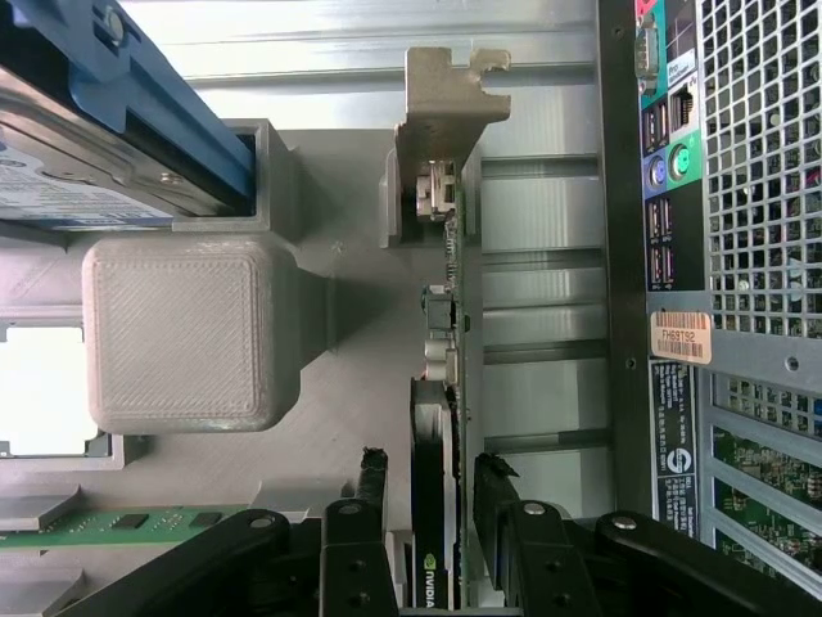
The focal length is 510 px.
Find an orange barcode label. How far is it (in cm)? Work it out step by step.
Location: (681, 336)
Opposite edges: (681, 312), (681, 360)
Apparent size = 360 - 312 = 48 px
True size ≈ 1.7 cm
Depth = focal length × true size / apparent size = 510 × 1.7 / 48 = 18.1 cm
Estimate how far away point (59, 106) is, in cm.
8.0
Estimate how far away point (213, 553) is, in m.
0.085
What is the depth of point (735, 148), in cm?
14.9
